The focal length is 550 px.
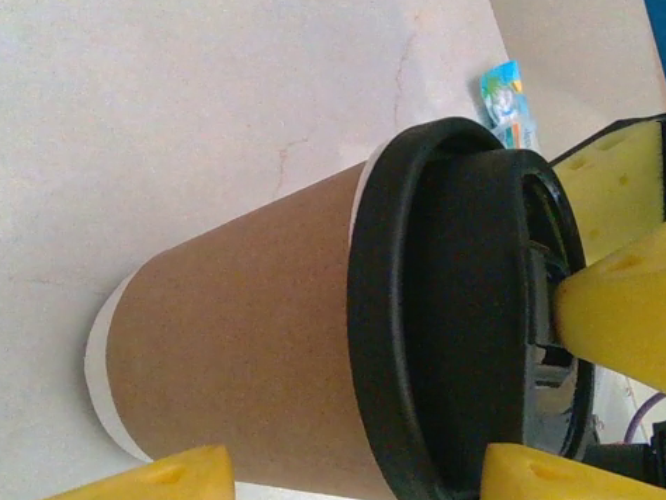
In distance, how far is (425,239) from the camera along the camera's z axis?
0.320 feet

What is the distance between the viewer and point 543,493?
0.070m

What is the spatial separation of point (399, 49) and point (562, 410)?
0.297m

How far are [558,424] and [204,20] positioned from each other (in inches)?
7.72

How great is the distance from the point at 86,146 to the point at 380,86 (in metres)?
0.199

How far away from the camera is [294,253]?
10.4 cm

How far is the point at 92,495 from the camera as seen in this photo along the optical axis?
74mm

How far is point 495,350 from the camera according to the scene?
0.287 feet

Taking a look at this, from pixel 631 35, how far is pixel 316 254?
0.600 metres

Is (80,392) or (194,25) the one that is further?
(194,25)

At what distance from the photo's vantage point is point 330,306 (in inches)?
3.68

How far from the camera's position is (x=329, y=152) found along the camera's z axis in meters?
0.272

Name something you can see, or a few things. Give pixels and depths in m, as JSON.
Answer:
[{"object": "takeout coffee", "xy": [249, 353], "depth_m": 0.106}]

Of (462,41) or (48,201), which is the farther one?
(462,41)

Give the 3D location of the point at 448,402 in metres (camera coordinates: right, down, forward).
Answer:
(0.019, 0.025, 0.090)

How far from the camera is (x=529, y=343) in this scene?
0.087m

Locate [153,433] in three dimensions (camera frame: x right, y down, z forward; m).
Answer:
(-0.044, 0.046, 0.136)

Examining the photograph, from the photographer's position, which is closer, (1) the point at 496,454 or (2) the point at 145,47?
(1) the point at 496,454
